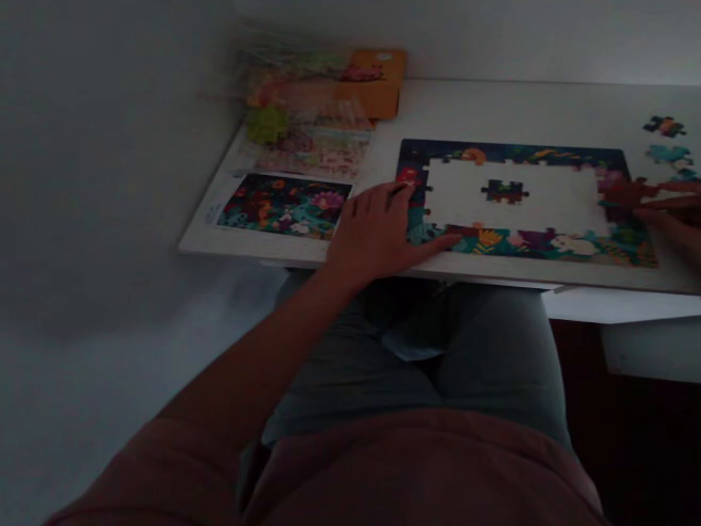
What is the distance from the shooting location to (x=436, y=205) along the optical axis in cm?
41.1

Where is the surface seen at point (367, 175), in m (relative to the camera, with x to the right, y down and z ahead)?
(0.024, -0.160, 0.437)

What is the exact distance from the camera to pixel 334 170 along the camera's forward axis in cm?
44.4

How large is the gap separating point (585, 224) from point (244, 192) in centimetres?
44.2

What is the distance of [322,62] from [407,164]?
219mm

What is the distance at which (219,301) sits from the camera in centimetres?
57.1

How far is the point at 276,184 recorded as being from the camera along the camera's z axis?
448 mm

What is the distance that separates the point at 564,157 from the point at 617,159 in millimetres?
71

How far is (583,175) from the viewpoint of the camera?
0.404 meters

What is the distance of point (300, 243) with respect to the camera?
41.3 centimetres

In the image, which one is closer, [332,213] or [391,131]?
[332,213]

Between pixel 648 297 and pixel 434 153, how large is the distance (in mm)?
455

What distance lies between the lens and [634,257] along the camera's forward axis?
359 millimetres

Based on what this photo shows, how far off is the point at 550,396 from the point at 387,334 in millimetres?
412

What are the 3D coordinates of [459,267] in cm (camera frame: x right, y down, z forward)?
(12.7, 0.5, 38.0)

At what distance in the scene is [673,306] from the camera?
19.97 inches

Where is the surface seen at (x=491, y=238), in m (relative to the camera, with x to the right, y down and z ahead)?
(0.170, -0.040, 0.387)

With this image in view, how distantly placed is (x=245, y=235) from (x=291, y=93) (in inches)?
10.92

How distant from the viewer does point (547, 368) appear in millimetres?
471

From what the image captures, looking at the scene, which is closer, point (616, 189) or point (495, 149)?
point (616, 189)

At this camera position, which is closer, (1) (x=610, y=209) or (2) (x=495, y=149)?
(1) (x=610, y=209)
